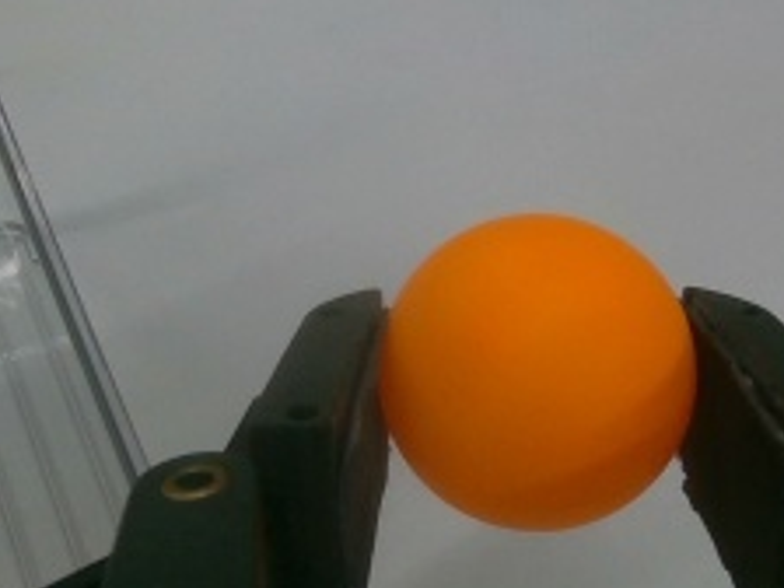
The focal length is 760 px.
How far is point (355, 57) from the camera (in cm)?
27.5
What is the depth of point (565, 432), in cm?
7.1
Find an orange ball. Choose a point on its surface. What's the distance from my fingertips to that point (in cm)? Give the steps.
Where the fingertips would meet: at (523, 355), depth ≈ 11.4 cm
Orange ball: at (537, 355), depth ≈ 7.1 cm
Forward = object depth - fingertip depth = 7.1 - 11.4 = -4.3 cm
Right of the fingertips ≈ -0.2 cm
Down from the fingertips ≈ -0.3 cm
Distance = √(forward² + right² + down²) = √((-4.3)² + (-0.2)² + (-0.3)²) = 4.3 cm
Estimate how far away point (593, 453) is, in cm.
7.2
